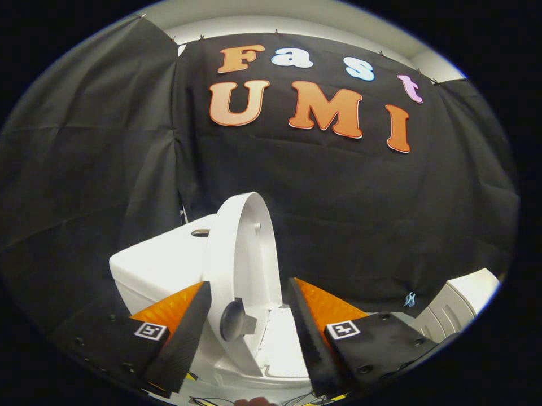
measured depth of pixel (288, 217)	108.9 centimeters
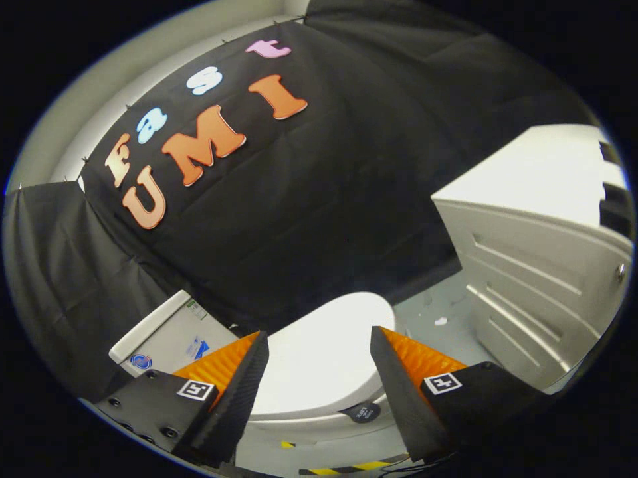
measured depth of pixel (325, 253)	119.1 centimeters
